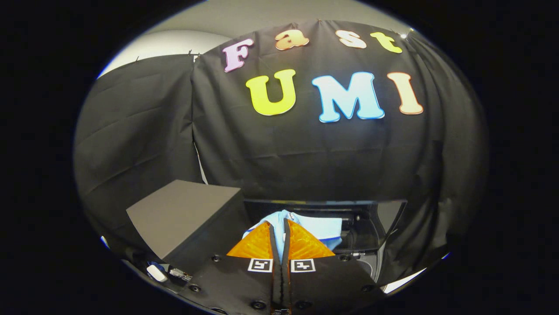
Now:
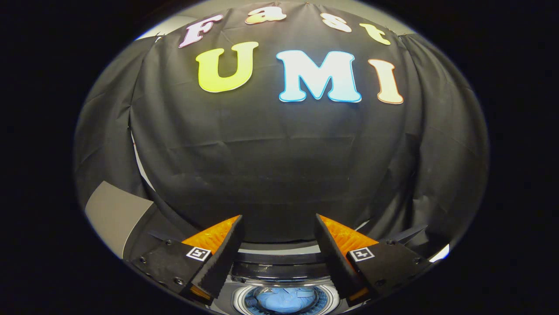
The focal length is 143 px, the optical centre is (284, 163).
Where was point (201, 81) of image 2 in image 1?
[255, 105]
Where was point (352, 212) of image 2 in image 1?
hidden
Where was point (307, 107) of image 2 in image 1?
[342, 126]
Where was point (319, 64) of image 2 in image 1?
[346, 88]
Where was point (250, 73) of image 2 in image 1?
[294, 99]
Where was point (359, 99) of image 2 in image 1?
[382, 115]
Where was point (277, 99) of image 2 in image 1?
[318, 120]
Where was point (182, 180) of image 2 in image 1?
[240, 185]
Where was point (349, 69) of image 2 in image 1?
[371, 88]
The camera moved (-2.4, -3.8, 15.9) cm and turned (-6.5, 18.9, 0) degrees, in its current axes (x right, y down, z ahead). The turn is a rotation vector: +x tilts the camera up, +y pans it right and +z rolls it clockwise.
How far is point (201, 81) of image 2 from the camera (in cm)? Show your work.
In image 1: (255, 105)
Lens distortion: too large to triangulate
Depth ≈ 48.4 cm
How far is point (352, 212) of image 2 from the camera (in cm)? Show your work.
In image 1: hidden, so can't triangulate
Depth ≈ 78.2 cm
